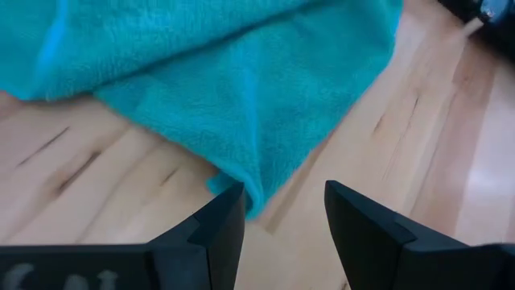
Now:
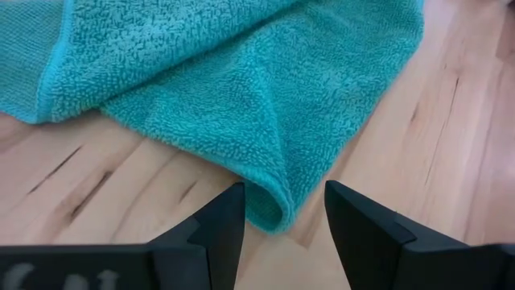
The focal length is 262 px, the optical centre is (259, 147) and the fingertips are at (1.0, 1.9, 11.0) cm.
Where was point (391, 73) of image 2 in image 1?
[361, 87]
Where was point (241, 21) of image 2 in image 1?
[232, 24]
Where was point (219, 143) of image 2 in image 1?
[202, 138]
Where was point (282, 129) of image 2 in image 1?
[261, 128]
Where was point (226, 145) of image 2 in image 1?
[209, 140]
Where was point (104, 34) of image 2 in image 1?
[100, 20]
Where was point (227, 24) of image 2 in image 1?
[219, 25]
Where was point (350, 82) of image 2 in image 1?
[325, 92]
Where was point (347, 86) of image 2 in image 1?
[322, 95]
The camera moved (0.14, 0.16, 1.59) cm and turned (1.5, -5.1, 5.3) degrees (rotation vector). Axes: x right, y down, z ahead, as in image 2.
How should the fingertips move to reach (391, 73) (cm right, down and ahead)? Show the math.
In image 1: (361, 87)
Lens distortion: small
Without the rotation = (361, 87) rotated by (-1.5, 5.1, -5.3) degrees = (382, 81)
Parallax in x = 382 − 391 = -9 px, too small to triangulate
Estimated depth ≈ 16.8 cm
Right of the camera = (x − centre x) × depth ÷ focal length = (391 − 259) × 16.8 ÷ 262 = 8.5 cm
Down from the camera = (y − centre y) × depth ÷ focal length = (73 − 147) × 16.8 ÷ 262 = -4.7 cm
From the fingertips = (right, down, depth) − fingertips = (8.5, -4.7, 16.8) − (1.0, 1.9, 11.0) = (7.5, -6.6, 5.8) cm
Would the fingertips close on that exact spot? no
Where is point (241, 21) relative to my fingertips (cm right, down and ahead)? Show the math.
In image 1: (232, 24)
Lens distortion: small
Without the rotation = (232, 24) rotated by (-1.5, 5.1, -5.3) degrees = (245, 35)
Parallax in y = 35 − 21 = 14 px
Pixels from centre = 35 − 147 = -112 px
Depth = (focal length × move down − pixels from centre × move ahead) ÷ parallax = (262 × 0.16 − (-112) × 1.59) ÷ 14 = (41.92 − (-178.08)) ÷ 14 = 220 ÷ 14 = 15.7 cm
Right of the camera = (x − centre x) × depth ÷ focal length = (241 − 259) × 15.7 ÷ 262 = -1.1 cm
Down from the camera = (y − centre y) × depth ÷ focal length = (21 − 147) × 15.7 ÷ 262 = -7.6 cm
From the fingertips = (right, down, depth) − fingertips = (-1.1, -7.6, 15.7) − (1.0, 1.9, 11.0) = (-2.1, -9.5, 4.7) cm
Would the fingertips close on that exact spot? no
